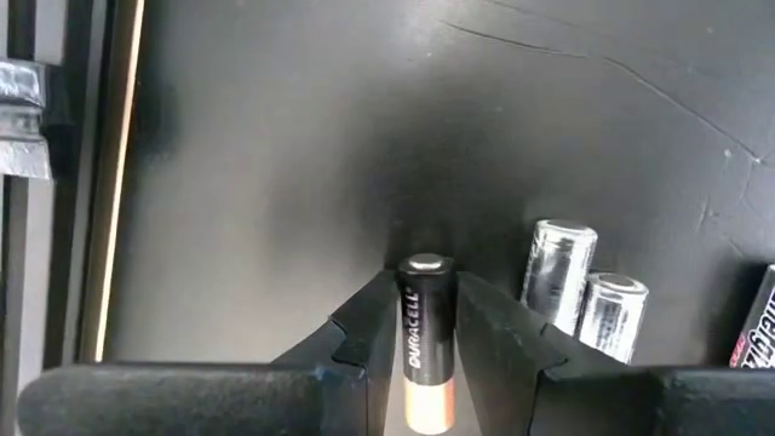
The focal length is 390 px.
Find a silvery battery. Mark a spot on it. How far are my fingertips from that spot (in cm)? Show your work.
Where the fingertips would meet: at (427, 290), depth ≈ 11.0 cm
Silvery battery: at (563, 237), depth ≈ 9.0 cm
Forward = object depth - fingertip depth = 9.0 - 11.0 = -2.0 cm
Right of the fingertips ≈ 3.0 cm
Down from the fingertips ≈ -1.5 cm
Straight-line distance = √(forward² + right² + down²) = √((-2.0)² + 3.0² + (-1.5)²) = 3.9 cm
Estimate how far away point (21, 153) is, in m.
0.088
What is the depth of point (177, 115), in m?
0.098
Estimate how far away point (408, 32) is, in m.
0.088
